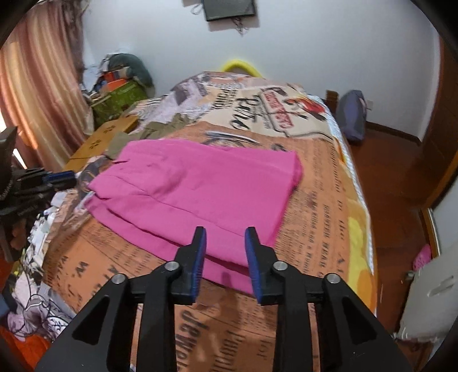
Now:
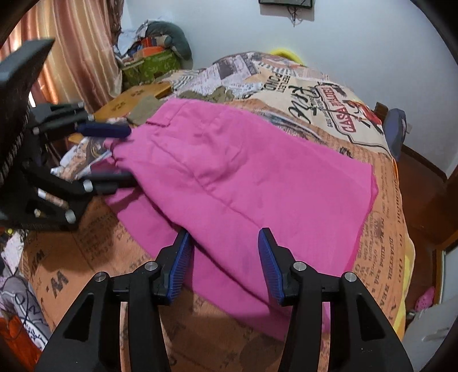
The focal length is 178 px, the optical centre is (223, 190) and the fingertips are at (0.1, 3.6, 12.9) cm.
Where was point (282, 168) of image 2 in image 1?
[213, 174]
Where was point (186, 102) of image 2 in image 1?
[138, 142]
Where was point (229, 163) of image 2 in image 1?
[171, 179]
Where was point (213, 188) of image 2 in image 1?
[163, 199]
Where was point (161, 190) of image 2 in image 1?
[130, 212]
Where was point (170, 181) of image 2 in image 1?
[135, 203]
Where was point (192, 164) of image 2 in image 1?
[147, 186]
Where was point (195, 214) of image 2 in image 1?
[153, 218]
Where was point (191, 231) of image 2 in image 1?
[153, 229]
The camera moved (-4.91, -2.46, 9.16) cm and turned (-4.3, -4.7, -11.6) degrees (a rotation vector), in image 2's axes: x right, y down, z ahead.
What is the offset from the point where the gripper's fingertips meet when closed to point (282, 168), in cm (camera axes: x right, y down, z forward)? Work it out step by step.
Same point in image 1: (213, 174)
Lens distortion: small
Without the rotation = (213, 174) rotated by (4.3, 4.7, 11.6) degrees = (232, 160)
Disparity in x = 232 − 282 = -50 px
Pixels from centre = 232 − 223 = 9 px
Depth = (focal length × move right − pixels from centre × move ahead) / disparity = (178 × (-4.91) − 9 × 9.16) / (-50) = (-873.98 − 82.44) / (-50) = -956.42 / (-50) = 19.1 cm
Right of the camera ≈ 6.6 cm
Down from the camera ≈ -2.4 cm
Offset = (right, down, depth) − fingertips = (6.6, -2.4, 19.1) − (0.1, 3.6, 12.9) = (6.5, -6.0, 6.2) cm
If I closed now, would that point be between the fingertips? no
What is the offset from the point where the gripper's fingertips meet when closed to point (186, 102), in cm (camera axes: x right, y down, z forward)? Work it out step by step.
Same point in image 1: (138, 142)
Lens distortion: too large to triangulate
Depth ≈ 24.7 cm
Right of the camera ≈ -5.8 cm
Down from the camera ≈ -13.7 cm
Offset = (right, down, depth) − fingertips = (-5.8, -13.7, 24.7) − (0.1, 3.6, 12.9) = (-5.9, -17.3, 11.8) cm
If I closed now, would that point be between the fingertips? no
